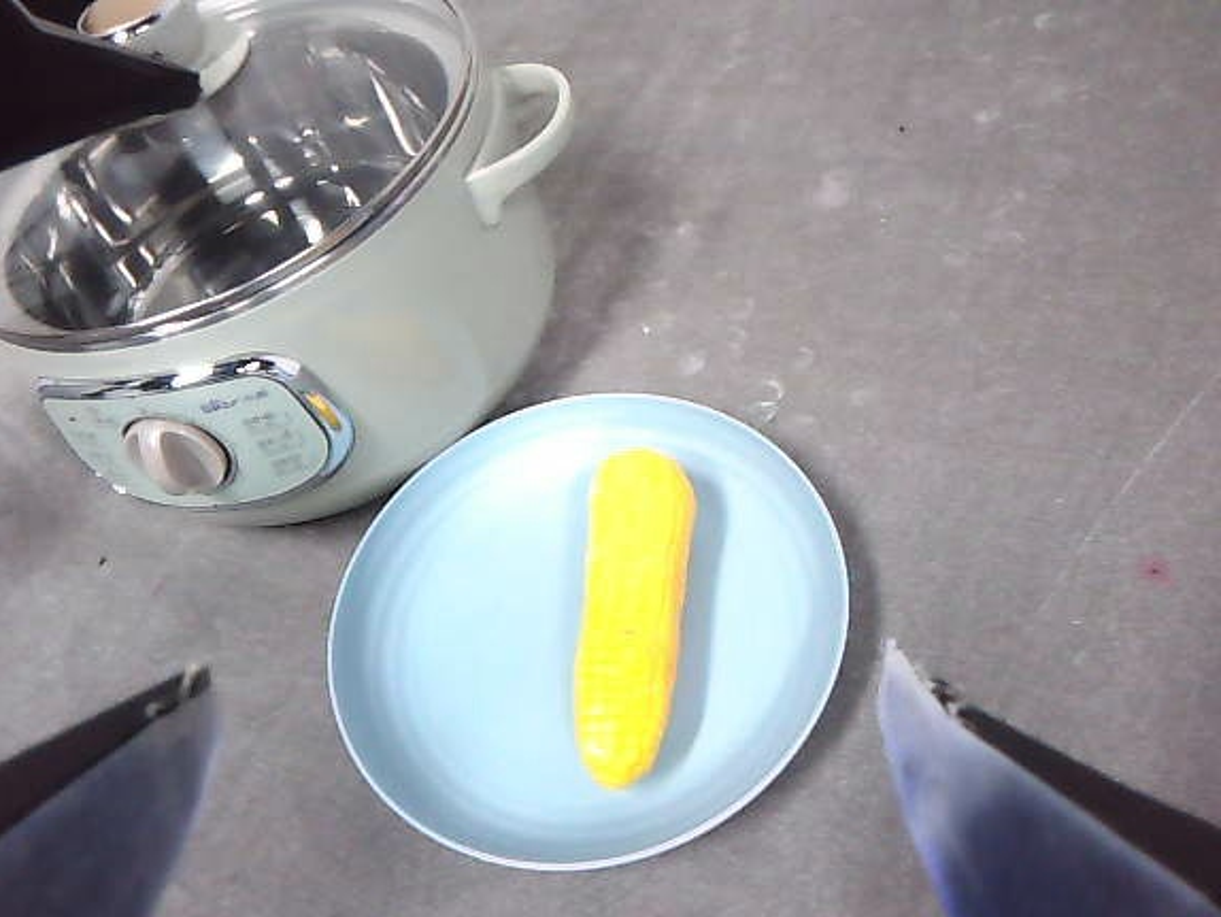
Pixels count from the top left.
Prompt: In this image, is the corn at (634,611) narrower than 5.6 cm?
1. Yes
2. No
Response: 1.

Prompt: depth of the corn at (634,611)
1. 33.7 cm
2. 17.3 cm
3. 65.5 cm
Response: 1.

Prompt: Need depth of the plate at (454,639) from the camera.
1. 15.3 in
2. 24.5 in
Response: 1.

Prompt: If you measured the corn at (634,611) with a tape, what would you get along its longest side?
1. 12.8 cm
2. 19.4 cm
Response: 1.

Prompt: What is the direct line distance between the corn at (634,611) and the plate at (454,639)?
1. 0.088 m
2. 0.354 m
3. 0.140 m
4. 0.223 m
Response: 1.

